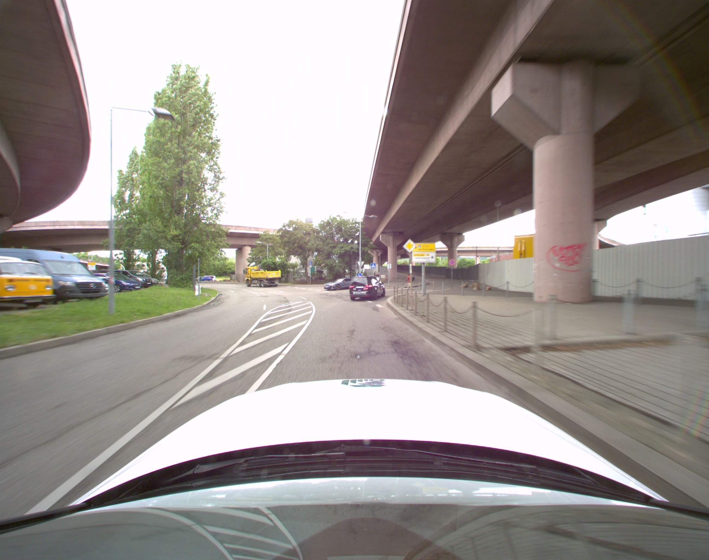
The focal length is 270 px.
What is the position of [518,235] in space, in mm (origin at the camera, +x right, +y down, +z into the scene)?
(13258, -3519, 22091)

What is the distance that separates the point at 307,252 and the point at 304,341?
41.9 metres

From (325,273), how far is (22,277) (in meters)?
45.0

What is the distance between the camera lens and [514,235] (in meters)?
22.0

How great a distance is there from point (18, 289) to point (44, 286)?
0.78 metres

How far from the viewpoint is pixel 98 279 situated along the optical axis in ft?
44.6

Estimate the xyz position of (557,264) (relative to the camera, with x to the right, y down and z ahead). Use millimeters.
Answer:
(8049, -553, 10760)

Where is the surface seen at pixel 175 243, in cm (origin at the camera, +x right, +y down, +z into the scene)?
(-2094, -392, 3014)

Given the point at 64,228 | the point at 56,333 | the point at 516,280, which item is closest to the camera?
the point at 56,333

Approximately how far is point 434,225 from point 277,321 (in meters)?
59.3

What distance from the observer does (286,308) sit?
1517 cm

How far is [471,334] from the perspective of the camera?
6.25m

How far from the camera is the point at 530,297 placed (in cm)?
1420

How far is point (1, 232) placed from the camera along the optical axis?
31.1 meters

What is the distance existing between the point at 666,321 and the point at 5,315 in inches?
755

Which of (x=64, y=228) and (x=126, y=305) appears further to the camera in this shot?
(x=64, y=228)

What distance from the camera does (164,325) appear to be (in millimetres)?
10066

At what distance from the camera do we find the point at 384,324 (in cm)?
903

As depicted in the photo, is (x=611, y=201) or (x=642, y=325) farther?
(x=611, y=201)

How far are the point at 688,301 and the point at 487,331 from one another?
10.3m

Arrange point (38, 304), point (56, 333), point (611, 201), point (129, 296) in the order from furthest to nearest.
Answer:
point (611, 201) → point (129, 296) → point (38, 304) → point (56, 333)

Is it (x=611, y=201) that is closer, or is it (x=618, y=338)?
(x=618, y=338)

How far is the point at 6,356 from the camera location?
5883mm
